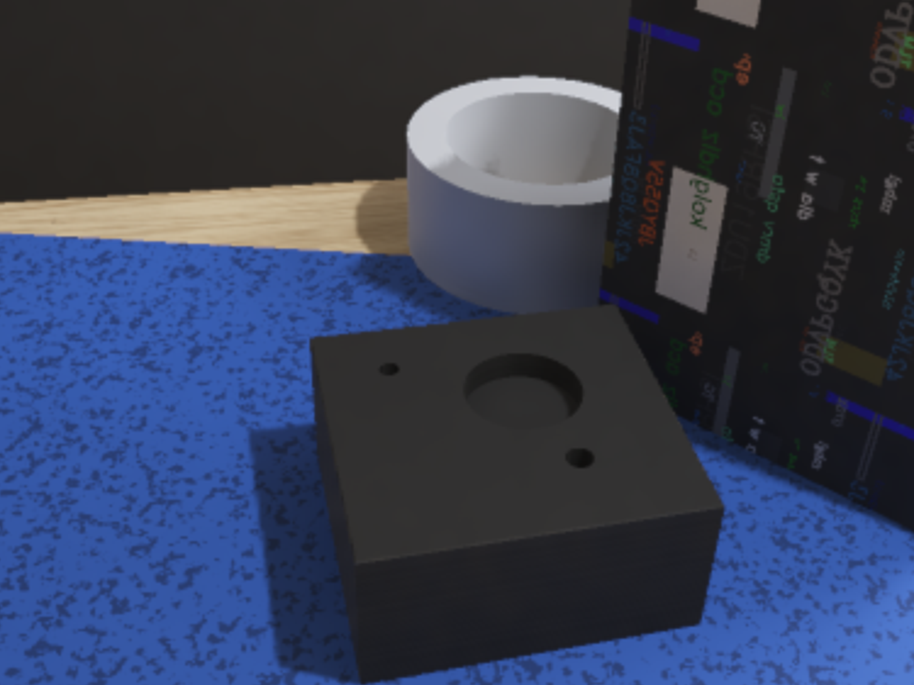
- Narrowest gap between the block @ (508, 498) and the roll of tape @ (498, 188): 59 mm
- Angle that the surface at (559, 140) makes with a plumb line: 0 degrees
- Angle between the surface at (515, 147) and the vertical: 0 degrees
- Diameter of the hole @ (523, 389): 35 mm
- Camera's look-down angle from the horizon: 37 degrees
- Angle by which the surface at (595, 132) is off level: 90 degrees
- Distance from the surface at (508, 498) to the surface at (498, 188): 157 mm
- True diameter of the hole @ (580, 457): 8 mm
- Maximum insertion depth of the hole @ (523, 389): 9 mm
